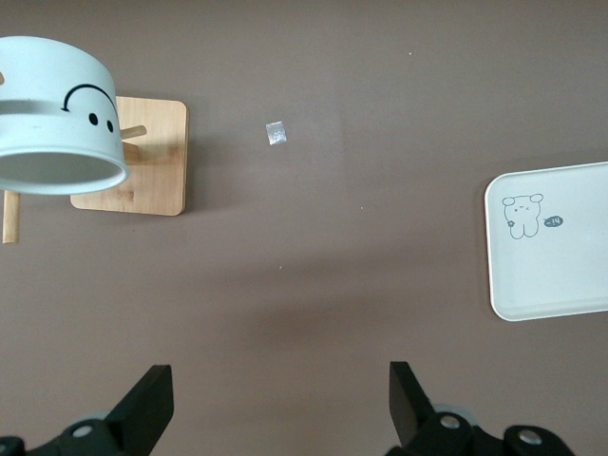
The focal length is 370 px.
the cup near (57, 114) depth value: 24.3 cm
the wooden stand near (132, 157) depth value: 49.9 cm
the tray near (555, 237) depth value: 53.6 cm
